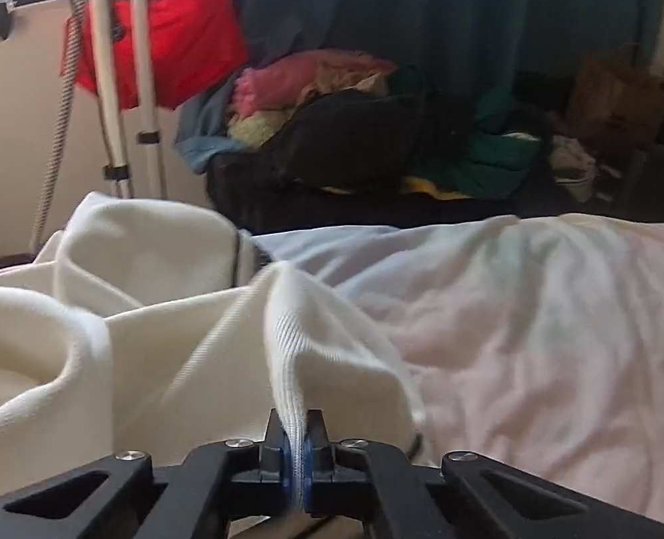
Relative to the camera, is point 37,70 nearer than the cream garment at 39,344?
nope
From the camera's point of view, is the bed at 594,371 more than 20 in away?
nope
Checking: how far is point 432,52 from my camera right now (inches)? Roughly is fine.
53
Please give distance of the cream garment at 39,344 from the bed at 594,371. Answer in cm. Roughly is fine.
36
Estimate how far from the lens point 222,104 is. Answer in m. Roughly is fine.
1.13
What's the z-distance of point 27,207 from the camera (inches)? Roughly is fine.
53
